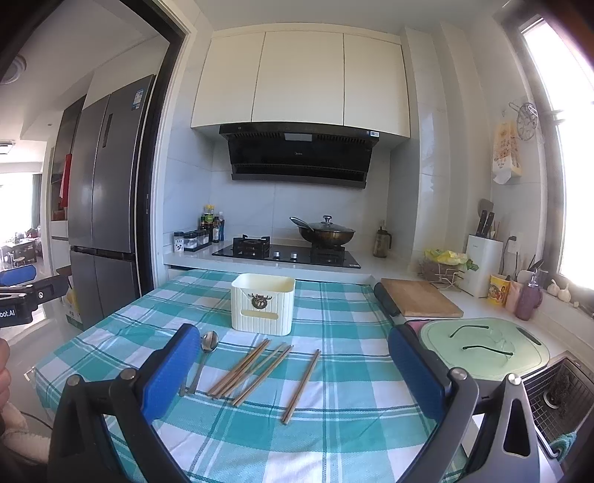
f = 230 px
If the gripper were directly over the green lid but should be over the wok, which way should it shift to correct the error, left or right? Left
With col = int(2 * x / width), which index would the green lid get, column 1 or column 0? Column 1
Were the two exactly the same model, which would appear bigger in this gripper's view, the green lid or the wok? The green lid
